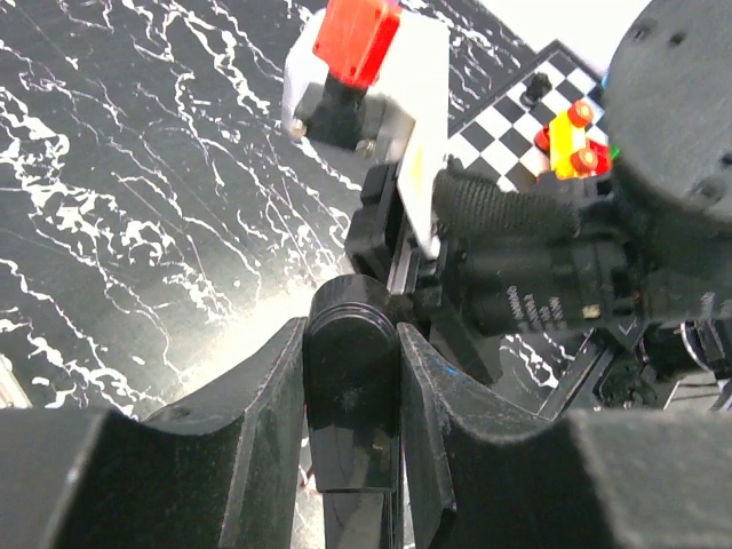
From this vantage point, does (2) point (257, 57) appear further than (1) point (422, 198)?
Yes

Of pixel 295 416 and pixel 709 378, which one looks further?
pixel 709 378

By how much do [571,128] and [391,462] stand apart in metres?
0.476

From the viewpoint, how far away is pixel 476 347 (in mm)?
170

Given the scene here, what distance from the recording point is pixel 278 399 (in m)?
0.093

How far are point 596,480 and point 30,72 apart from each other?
1.827 ft

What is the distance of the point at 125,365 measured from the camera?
14.12 inches

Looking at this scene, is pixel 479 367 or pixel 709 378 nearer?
pixel 479 367

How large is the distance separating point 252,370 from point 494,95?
550 millimetres

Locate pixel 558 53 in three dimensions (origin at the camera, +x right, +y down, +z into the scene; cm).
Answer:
(28.1, -31.4, 61.8)

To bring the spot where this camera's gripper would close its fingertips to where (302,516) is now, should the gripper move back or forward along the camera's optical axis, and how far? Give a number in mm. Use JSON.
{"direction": "forward", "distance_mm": 204}

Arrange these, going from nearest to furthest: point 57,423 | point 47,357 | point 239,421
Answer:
point 57,423
point 239,421
point 47,357

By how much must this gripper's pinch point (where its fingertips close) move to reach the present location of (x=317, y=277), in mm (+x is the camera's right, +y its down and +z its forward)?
(-36, -19, 279)

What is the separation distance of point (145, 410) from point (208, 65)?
1.180 ft

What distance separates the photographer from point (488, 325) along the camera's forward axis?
0.556 feet

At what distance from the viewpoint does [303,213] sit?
1.471 feet

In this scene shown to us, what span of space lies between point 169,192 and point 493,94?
398 millimetres

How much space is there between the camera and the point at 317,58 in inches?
4.58

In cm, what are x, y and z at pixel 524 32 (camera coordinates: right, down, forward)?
(24.3, -35.7, 64.6)

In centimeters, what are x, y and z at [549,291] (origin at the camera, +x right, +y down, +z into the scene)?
(6.6, 0.4, 15.3)

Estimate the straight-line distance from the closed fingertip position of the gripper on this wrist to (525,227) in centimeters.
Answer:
6.9

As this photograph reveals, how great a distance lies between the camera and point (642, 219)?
0.112 meters

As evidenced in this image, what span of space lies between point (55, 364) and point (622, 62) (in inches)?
15.83

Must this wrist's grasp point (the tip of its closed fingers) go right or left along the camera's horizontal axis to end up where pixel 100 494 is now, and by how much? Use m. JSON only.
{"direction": "left", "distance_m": 0.019}

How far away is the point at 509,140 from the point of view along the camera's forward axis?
1.736 feet

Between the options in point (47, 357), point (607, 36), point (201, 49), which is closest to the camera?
point (47, 357)

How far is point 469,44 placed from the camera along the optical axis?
0.605m
